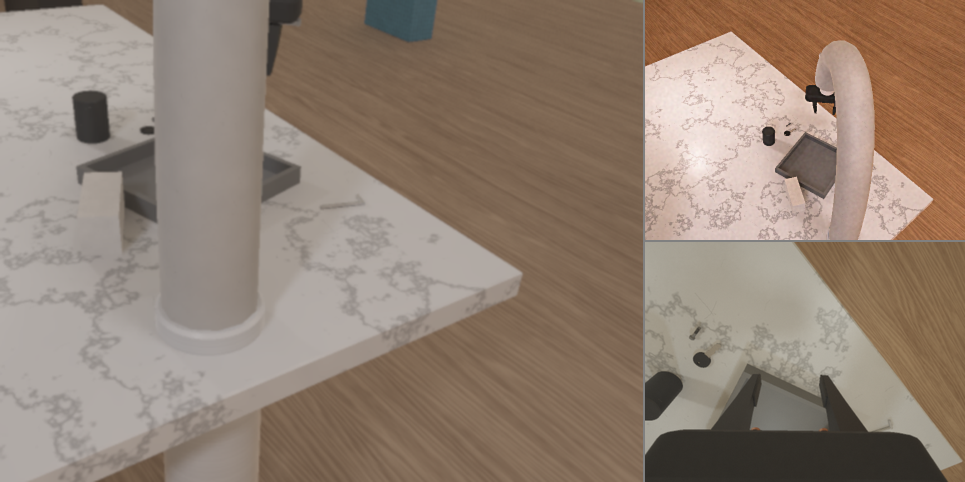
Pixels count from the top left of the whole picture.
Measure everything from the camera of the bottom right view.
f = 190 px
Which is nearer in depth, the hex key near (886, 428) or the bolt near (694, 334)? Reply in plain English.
Closer: the bolt
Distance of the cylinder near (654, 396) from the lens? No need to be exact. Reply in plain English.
I'd say 208 mm.
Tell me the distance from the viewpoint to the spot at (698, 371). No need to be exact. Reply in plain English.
Maybe 249 mm.
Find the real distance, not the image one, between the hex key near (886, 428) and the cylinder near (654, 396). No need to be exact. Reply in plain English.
Estimated: 341 mm.
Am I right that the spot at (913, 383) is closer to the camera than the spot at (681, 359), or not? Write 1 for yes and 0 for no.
0
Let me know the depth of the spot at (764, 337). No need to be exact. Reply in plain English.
Maybe 232 mm.
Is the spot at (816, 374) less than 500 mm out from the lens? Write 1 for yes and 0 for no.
1
